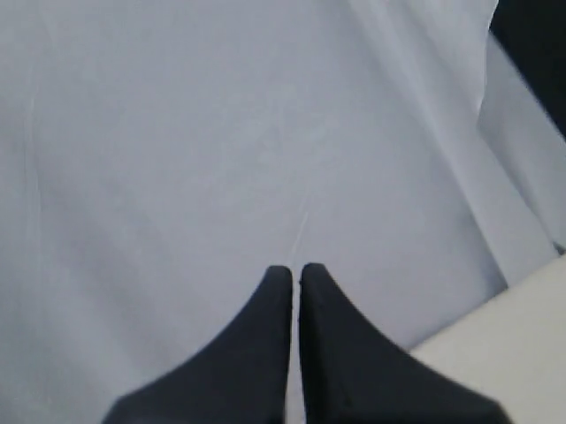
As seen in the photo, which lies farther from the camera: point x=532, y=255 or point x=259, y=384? Point x=532, y=255, it's more distant.
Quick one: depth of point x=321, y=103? 72 centimetres, roughly.
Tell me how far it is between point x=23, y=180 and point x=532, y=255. Close to 83 centimetres.
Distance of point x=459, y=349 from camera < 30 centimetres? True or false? False
